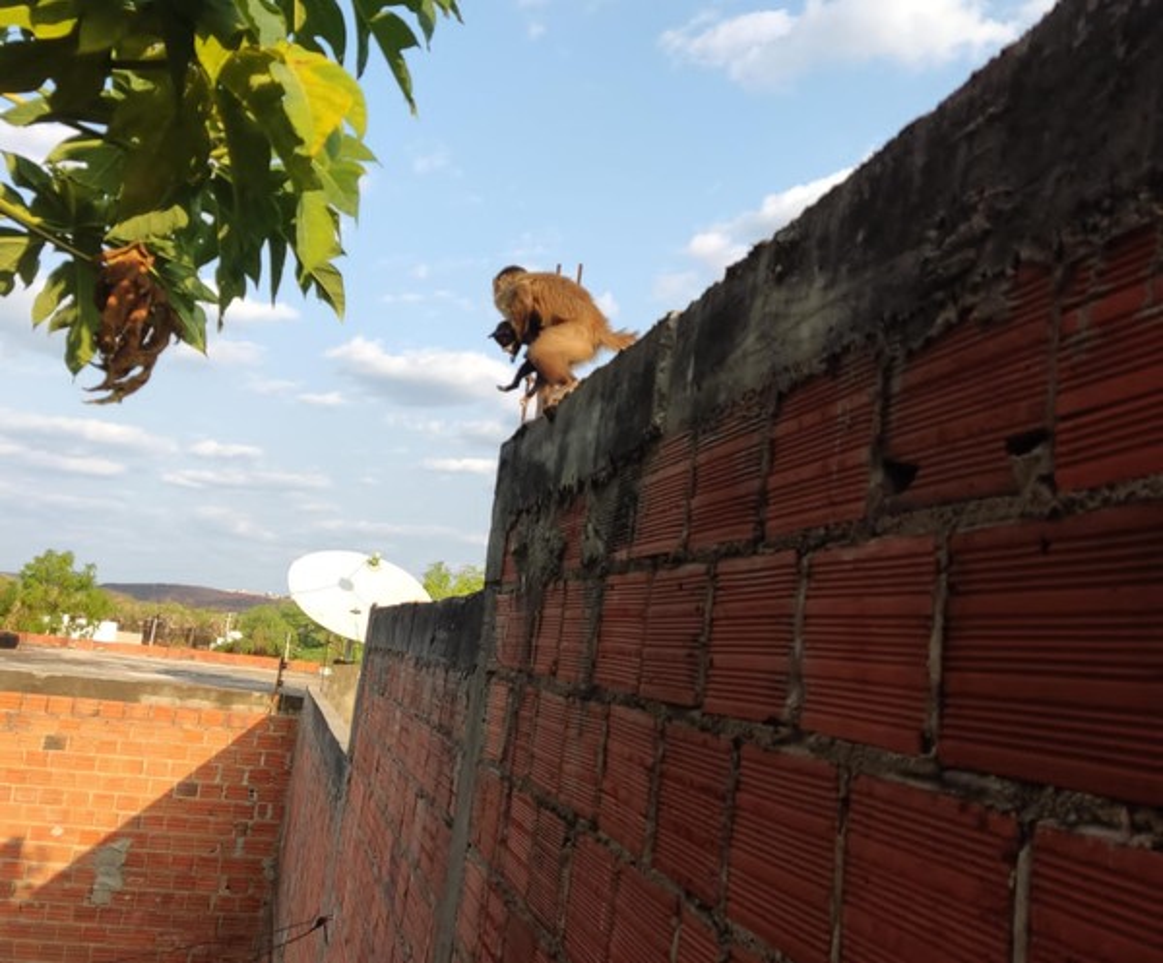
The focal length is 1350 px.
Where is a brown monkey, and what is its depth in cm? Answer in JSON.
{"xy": [551, 328], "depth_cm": 361.6}
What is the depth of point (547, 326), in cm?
363.4
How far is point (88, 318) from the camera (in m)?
2.799
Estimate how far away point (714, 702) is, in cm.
228.9
